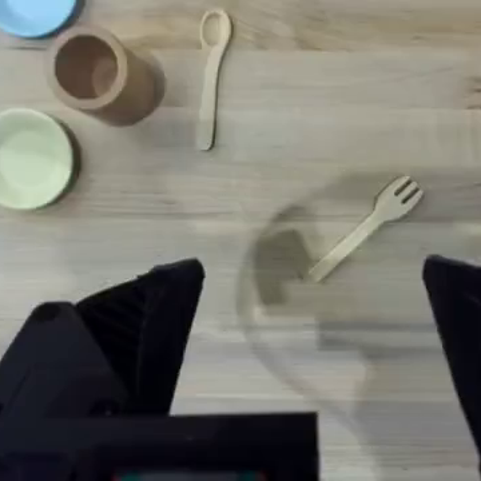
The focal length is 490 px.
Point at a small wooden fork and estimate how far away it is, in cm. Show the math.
Location: (364, 229)
Opposite edges: (310, 267), (418, 183)
Apparent size = sqrt((418 - 310)**2 + (267 - 183)**2) = 137 px
Real size ~ 10.9 cm
Depth = focal length * real size / apparent size = 490 * 10.9 / 137 = 39.0 cm
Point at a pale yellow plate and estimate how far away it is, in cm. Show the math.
Location: (24, 158)
Opposite edges: (26, 108), (26, 209)
Apparent size = 209 - 108 = 101 px
Real size ~ 7.9 cm
Depth = focal length * real size / apparent size = 490 * 7.9 / 101 = 38.3 cm
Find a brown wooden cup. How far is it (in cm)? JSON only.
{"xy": [98, 74], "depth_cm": 36.9}
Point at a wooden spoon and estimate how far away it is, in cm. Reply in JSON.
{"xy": [211, 74], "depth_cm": 38.7}
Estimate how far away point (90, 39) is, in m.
0.339
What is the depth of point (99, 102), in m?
0.336
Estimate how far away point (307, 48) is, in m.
0.390
